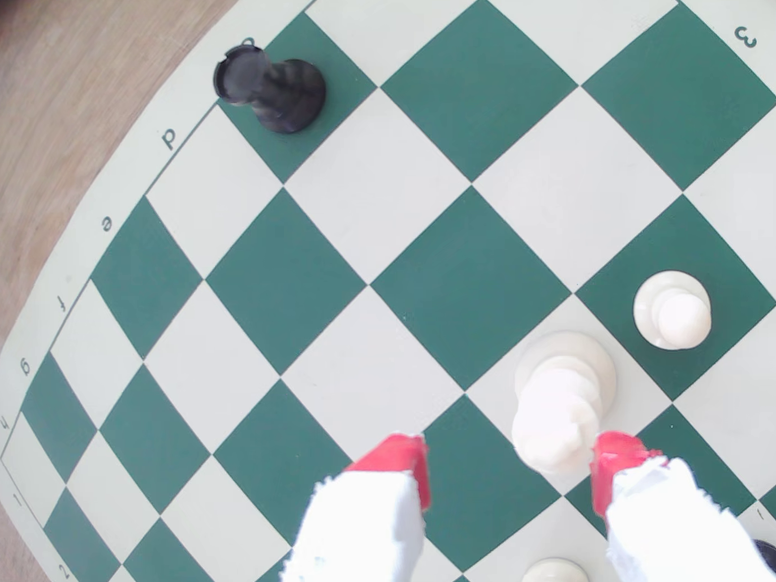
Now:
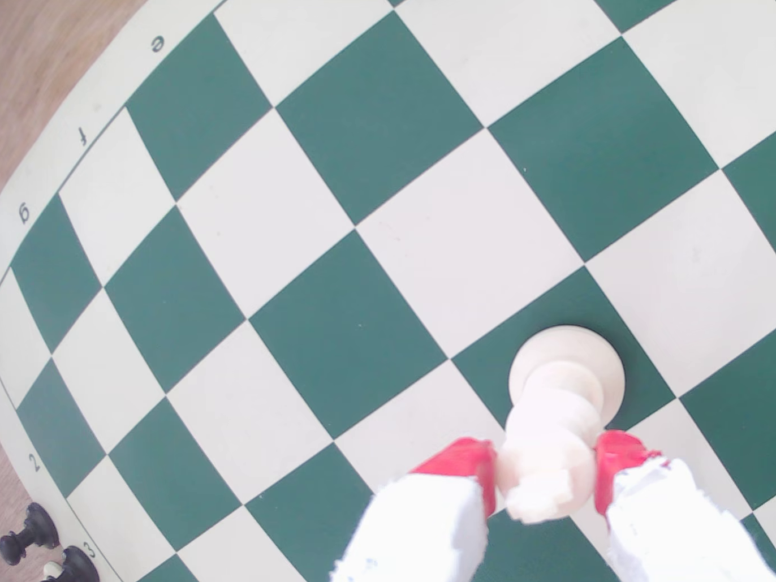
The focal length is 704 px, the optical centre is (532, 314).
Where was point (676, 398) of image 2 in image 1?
[562, 496]
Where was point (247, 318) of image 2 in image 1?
[211, 454]
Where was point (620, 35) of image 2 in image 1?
[470, 184]
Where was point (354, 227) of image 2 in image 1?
[279, 377]
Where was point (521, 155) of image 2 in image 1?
[400, 305]
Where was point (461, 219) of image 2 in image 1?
[360, 364]
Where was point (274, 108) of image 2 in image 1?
[204, 280]
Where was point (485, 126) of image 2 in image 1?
[367, 284]
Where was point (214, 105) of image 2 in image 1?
[159, 279]
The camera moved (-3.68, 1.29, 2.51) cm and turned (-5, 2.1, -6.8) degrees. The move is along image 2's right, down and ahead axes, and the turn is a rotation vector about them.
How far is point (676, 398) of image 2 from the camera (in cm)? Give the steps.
Match in image 1: (562, 496)
Lens distortion: small
With the camera's turn undone = (562, 496) rotated by (5, -2.1, 6.8) degrees = (518, 433)
Shift in x = 518 - 676 = -158 px
Pixels from centre = 518 - 532 = -14 px
Depth = (focal length * move right - pixels from centre * move ahead) / shift = (704 * (-3.68) - (-14) * 2.51) / (-158) = (-2590.72 - (-35.14)) / (-158) = -2555.58 / (-158) = 16.2 cm
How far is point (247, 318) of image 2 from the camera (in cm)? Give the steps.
Match in image 1: (211, 454)
Lens distortion: too large to triangulate
Depth by eye: about 16.2 cm
